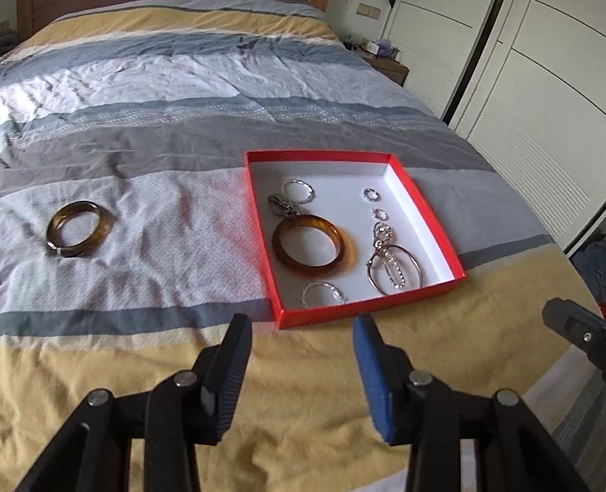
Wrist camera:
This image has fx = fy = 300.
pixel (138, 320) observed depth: 0.227 m
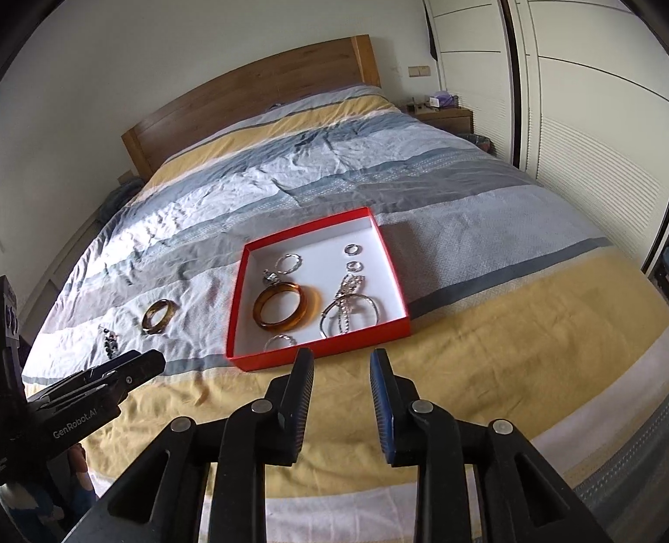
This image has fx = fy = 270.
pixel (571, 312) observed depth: 0.219 m
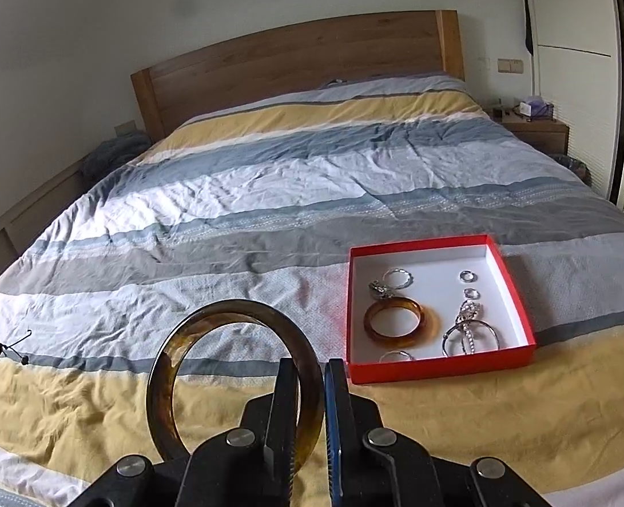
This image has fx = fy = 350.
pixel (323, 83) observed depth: 1.735 m
